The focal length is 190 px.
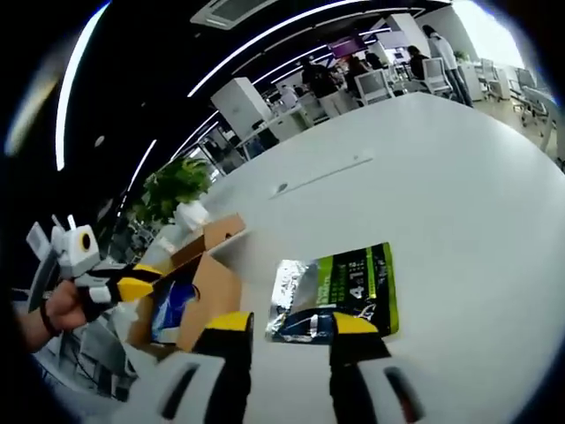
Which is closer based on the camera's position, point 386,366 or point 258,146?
point 386,366

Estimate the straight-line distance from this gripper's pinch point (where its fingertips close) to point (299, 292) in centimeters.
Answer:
10.8

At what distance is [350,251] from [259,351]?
176 mm

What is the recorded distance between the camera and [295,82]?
4.719 m

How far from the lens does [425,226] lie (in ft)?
0.621

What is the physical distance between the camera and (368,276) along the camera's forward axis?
19.2 cm

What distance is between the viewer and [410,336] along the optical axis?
123 mm

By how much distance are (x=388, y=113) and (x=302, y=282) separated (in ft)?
2.158

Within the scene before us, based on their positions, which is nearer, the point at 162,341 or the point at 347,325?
the point at 347,325

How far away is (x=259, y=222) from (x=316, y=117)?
2.847 metres

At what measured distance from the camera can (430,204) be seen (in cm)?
20.4

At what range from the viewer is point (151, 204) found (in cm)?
57.5

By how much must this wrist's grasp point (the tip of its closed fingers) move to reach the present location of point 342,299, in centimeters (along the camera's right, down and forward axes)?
(4.6, 2.3, 6.1)

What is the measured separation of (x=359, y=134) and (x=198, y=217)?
68.7 cm

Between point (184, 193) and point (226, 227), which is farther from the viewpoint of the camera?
point (184, 193)

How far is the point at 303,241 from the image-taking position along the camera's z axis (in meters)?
0.302

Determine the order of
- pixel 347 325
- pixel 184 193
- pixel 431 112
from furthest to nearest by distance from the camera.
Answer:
pixel 184 193, pixel 431 112, pixel 347 325

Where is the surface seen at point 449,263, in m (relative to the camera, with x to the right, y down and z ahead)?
(0.169, 0.038, 0.142)

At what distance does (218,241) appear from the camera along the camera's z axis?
293 millimetres

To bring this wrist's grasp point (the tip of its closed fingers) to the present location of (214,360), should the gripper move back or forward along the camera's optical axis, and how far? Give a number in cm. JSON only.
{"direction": "back", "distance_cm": 8.0}

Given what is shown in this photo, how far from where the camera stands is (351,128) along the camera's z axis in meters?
0.572

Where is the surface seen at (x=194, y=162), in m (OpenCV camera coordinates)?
(-0.390, -0.262, 0.648)

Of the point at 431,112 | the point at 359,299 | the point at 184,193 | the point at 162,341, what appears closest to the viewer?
the point at 359,299

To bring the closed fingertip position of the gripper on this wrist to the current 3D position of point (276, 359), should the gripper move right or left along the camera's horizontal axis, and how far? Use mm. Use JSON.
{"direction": "left", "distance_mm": 28}

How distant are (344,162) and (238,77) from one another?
5.735 meters

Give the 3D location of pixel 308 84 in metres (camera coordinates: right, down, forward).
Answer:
(0.250, -2.054, 2.079)

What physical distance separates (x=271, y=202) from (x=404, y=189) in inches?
12.49
